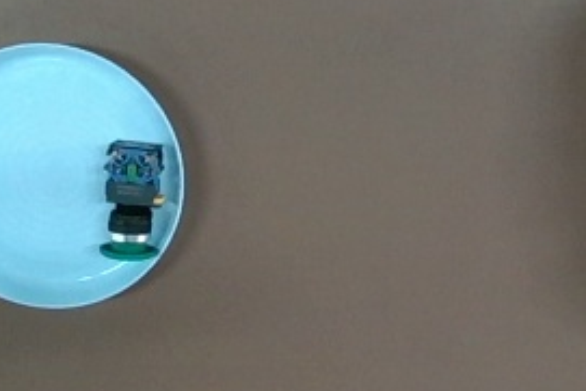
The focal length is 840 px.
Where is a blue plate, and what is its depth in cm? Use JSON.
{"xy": [16, 132], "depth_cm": 57.9}
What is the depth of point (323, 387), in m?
0.61
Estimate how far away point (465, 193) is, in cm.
59.0
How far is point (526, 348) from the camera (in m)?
0.61
